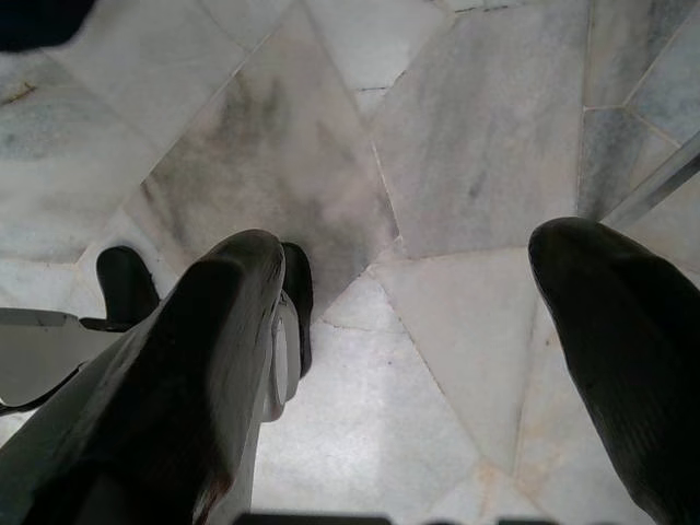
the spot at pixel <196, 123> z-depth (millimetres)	601
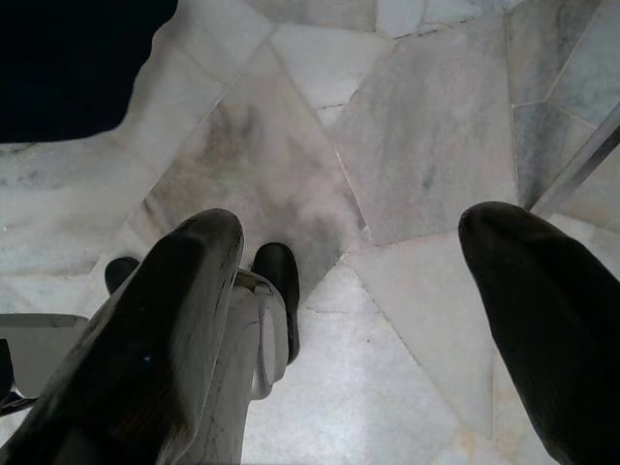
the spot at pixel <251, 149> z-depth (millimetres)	632
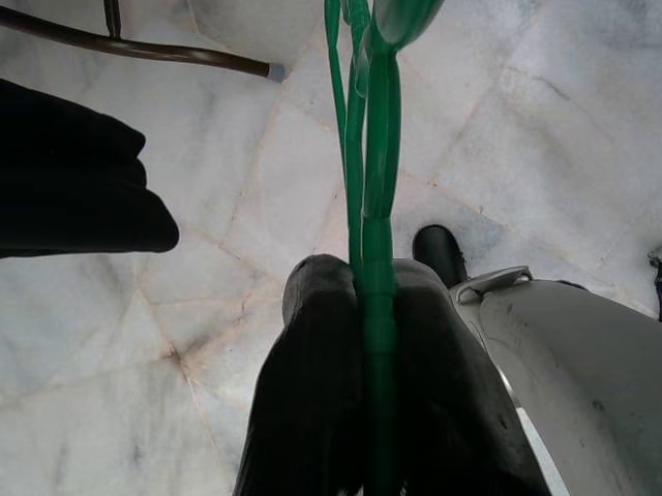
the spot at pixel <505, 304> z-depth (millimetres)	257
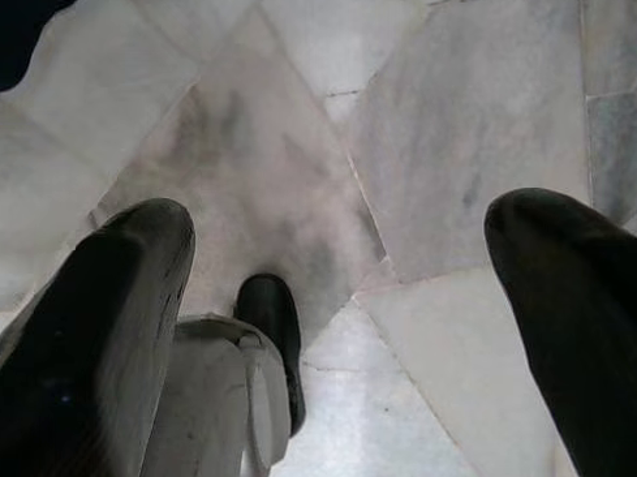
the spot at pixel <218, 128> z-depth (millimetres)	629
